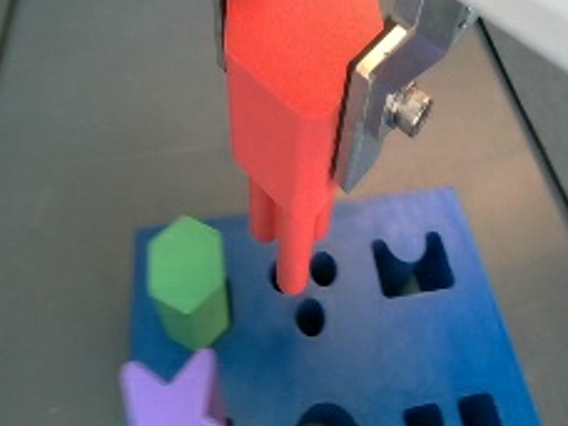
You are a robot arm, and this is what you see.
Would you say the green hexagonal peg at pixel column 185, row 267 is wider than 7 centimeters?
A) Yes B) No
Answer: B
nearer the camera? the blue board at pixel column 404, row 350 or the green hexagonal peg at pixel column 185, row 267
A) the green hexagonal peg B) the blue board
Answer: A
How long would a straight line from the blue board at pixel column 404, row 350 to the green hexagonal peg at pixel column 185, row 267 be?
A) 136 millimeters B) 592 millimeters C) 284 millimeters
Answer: A
